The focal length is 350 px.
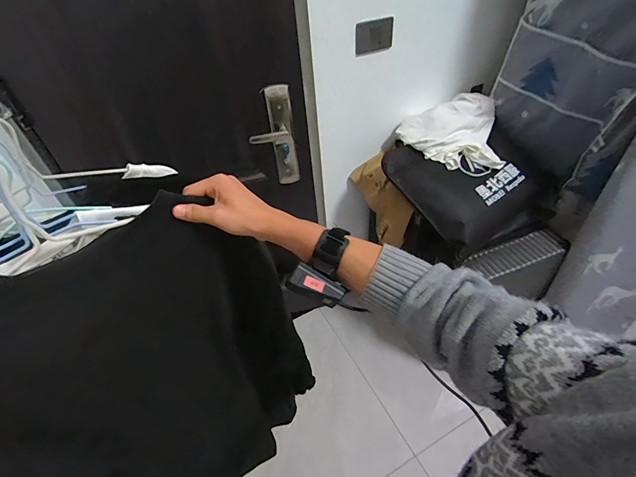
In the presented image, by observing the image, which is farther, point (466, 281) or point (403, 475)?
point (403, 475)

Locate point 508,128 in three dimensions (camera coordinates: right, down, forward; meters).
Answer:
(0.712, -0.412, 1.313)

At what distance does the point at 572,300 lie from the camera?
1.259 metres

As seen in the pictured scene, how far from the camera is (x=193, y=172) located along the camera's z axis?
1203 millimetres

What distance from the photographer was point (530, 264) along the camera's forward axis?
1.153 metres

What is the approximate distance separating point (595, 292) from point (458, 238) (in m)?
0.542

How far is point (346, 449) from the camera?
141.2cm

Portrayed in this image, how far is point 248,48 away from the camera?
3.303ft

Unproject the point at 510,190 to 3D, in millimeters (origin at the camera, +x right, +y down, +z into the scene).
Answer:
(637, -159, 1166)

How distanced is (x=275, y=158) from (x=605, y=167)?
1.039 m

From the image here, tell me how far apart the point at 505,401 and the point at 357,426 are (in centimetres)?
129.2

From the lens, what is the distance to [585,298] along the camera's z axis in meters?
1.248

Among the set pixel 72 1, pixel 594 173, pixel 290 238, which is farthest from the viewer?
pixel 594 173

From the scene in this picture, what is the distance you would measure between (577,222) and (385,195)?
2.257 feet

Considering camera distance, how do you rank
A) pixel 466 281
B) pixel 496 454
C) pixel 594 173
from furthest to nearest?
pixel 594 173
pixel 466 281
pixel 496 454

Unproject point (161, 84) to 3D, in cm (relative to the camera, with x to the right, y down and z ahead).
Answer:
(-45.8, -45.3, 103.2)

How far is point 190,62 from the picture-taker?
100.8cm

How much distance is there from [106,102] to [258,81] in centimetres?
43.8

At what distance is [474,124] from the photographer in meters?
1.303

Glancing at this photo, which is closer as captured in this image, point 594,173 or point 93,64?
point 93,64

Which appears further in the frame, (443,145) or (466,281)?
(443,145)

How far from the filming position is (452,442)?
132.0cm

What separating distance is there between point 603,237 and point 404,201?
2.004 ft
